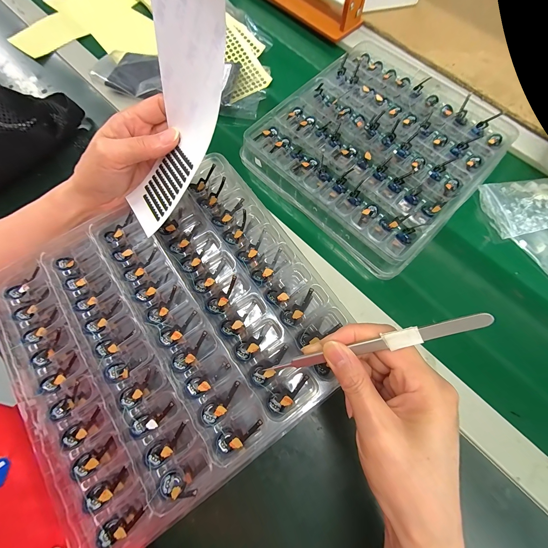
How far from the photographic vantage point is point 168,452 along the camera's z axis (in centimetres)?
19.6

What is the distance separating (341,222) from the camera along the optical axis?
0.297 m

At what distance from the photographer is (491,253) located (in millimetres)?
309

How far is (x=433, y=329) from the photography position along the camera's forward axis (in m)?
0.148

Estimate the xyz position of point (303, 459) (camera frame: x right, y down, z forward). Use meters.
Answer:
(0.029, 0.184, 0.251)

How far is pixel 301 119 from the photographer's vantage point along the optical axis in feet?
1.135

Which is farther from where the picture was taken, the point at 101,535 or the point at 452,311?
the point at 452,311

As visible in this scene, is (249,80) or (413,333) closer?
(413,333)

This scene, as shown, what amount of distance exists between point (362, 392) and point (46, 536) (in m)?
0.247

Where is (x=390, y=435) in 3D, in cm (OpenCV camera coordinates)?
(6.5, 9.0, 14.1)

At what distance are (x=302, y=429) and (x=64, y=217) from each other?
12.58 inches

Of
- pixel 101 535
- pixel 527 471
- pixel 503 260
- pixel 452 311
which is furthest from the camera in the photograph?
pixel 452 311

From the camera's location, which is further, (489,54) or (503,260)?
(489,54)

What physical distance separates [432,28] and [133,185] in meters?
0.542

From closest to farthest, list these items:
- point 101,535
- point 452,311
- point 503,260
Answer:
point 101,535 → point 503,260 → point 452,311

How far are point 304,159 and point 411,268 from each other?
1.722 feet

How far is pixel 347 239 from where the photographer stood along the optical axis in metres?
0.304

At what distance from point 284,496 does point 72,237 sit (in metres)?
0.326

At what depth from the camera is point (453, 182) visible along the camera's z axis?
31.0cm

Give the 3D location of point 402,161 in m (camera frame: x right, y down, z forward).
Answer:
(0.164, -0.144, 0.323)

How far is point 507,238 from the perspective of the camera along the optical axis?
1.026ft

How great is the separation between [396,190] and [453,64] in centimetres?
26.2

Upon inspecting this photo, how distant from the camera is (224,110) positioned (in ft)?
1.239
